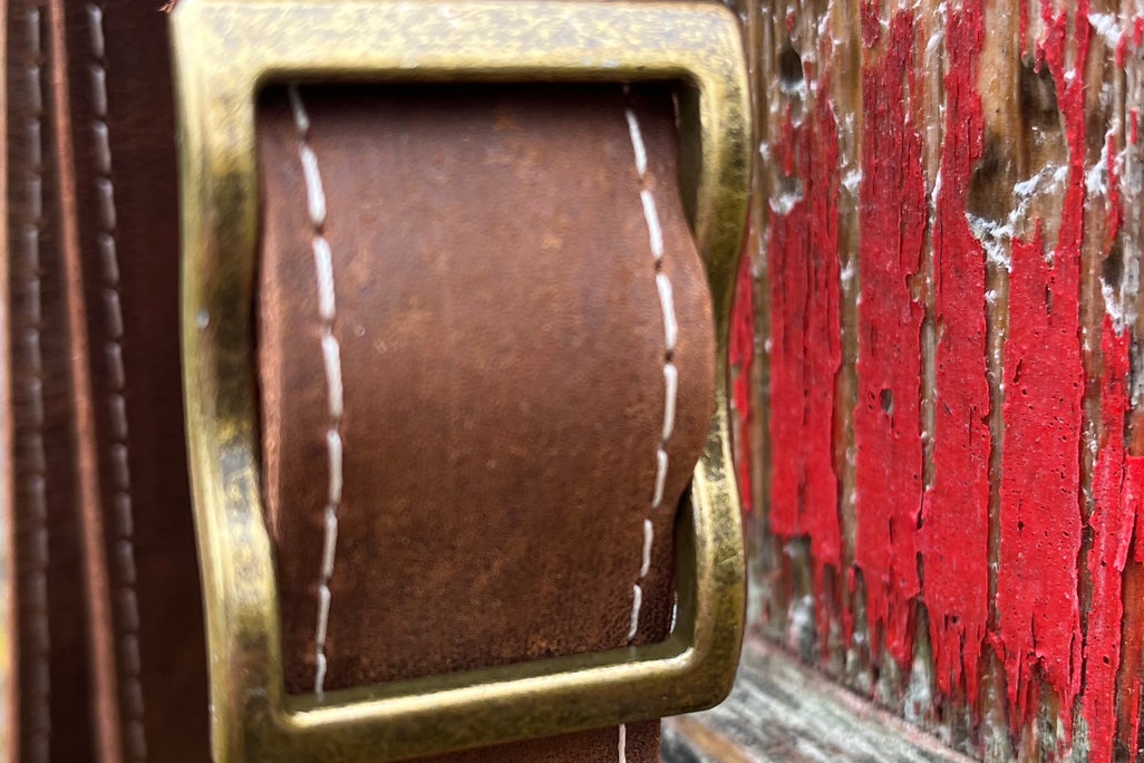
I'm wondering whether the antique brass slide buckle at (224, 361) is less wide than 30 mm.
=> no
